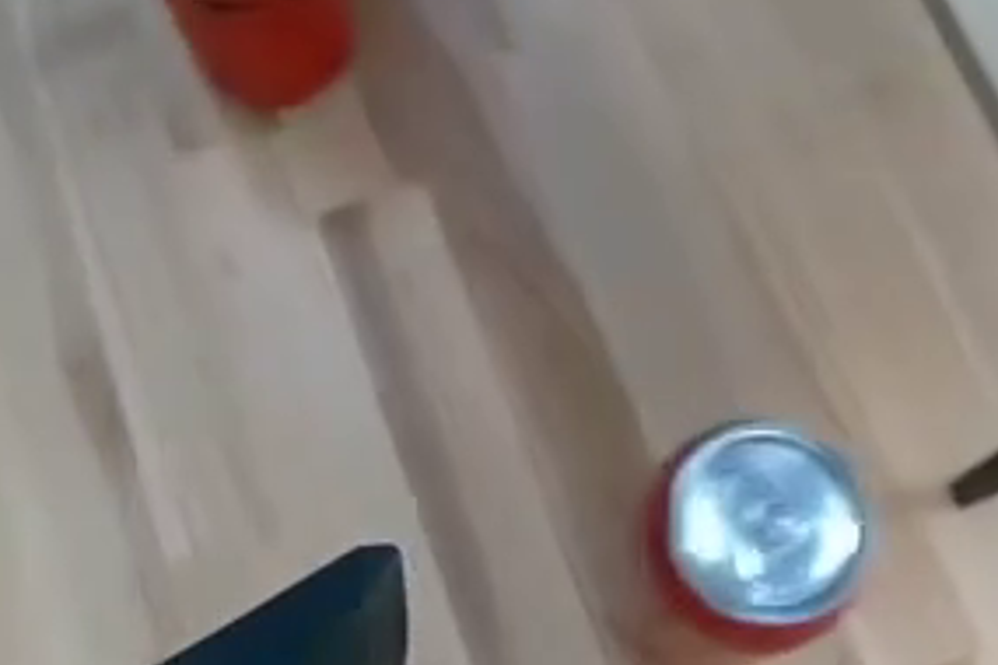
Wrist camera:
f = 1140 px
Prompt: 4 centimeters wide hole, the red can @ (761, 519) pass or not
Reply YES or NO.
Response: NO

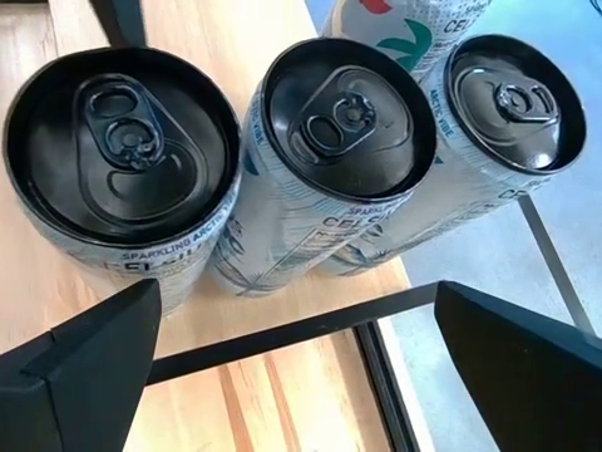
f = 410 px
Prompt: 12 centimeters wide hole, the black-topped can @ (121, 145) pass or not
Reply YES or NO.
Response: YES

